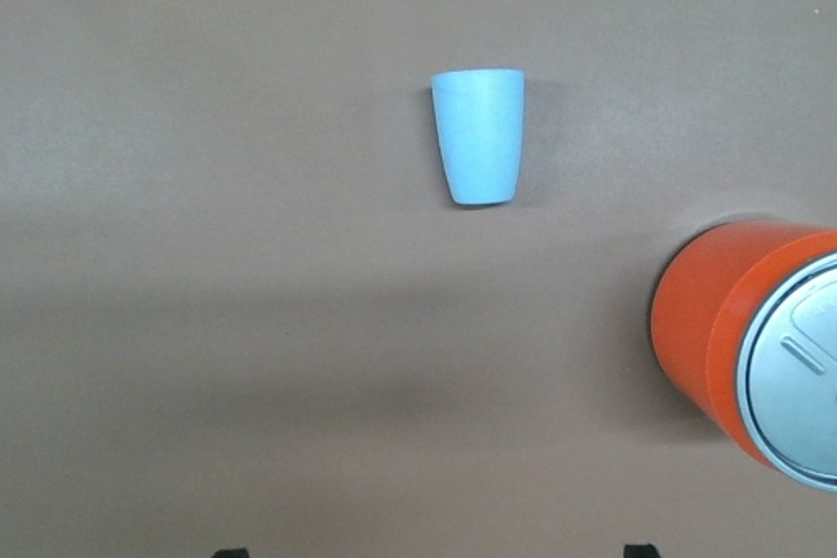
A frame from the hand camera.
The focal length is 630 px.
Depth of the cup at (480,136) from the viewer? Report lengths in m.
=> 0.506 m
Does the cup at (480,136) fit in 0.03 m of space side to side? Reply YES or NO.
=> NO
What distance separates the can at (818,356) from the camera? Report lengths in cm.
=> 39.5 cm
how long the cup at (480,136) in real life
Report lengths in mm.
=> 109 mm
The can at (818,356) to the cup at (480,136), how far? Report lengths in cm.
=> 29.5 cm
